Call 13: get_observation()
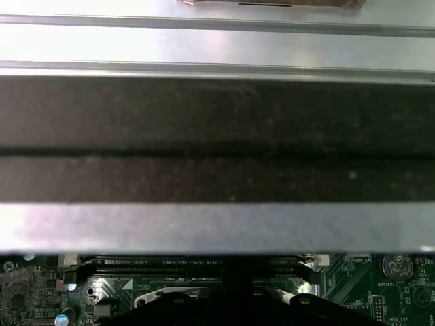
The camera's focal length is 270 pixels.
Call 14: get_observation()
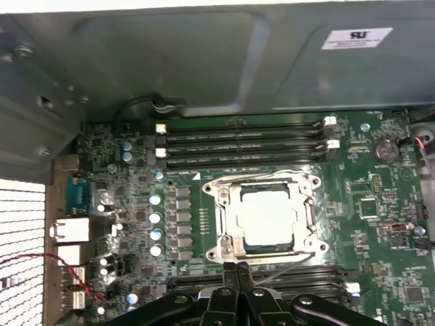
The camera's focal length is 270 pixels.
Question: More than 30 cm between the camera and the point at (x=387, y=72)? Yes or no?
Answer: no

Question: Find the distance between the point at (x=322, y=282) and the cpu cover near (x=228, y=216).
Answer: 9.4 cm

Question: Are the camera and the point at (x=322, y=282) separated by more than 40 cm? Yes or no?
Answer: no

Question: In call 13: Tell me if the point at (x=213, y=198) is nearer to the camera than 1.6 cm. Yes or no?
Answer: no

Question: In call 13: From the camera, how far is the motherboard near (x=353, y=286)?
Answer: 17.1 cm

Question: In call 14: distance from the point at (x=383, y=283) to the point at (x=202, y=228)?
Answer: 16.0 cm

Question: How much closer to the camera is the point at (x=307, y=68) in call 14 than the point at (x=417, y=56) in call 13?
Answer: 5.5 cm

